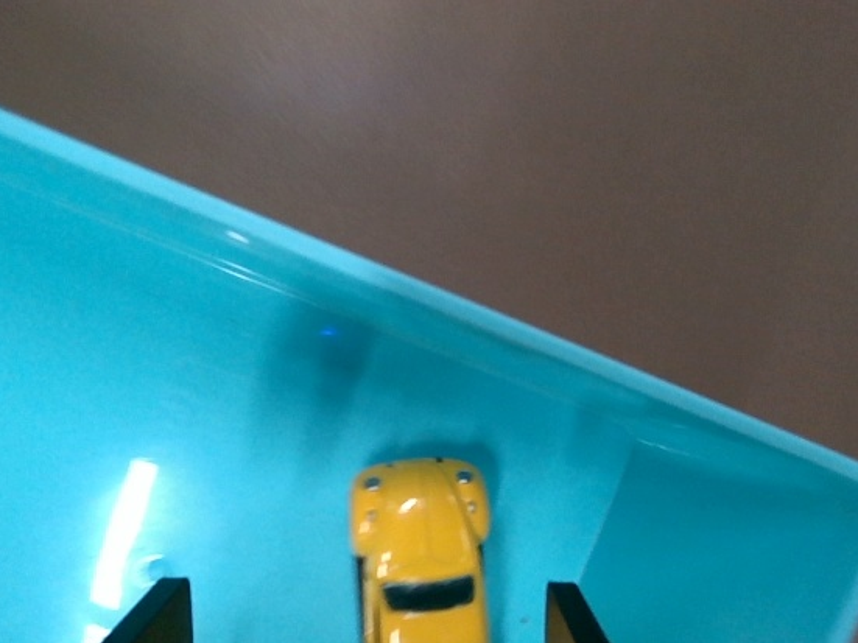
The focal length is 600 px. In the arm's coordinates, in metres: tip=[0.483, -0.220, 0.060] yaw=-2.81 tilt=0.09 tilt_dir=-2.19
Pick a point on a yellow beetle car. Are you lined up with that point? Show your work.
Yellow beetle car: pixel (422, 598)
Going straight down, the gripper lands at: (373, 544)
Offset right in the image ~ 0.016 m
Offset up in the image ~ -0.017 m
Image right, in the arm's axes = (cos(yaw), sin(yaw)) = (cos(-2.81), sin(-2.81)) = (-0.946, -0.326)
Image up, in the arm's axes = (-sin(yaw), cos(yaw)) = (0.326, -0.946)
Move = offset right * image right + offset up * image up = 0.016 * (-0.946, -0.326) + (-0.017) * (0.326, -0.946) = (-0.021, 0.011) m
New position = tip + move = (0.483, -0.220) + (-0.021, 0.011) = (0.462, -0.209) m
Distance to move = sqrt((-0.021)**2 + 0.011**2) = 0.024 m
Lined up (within 0.02 m)? 0.024 >= 0.02, so no
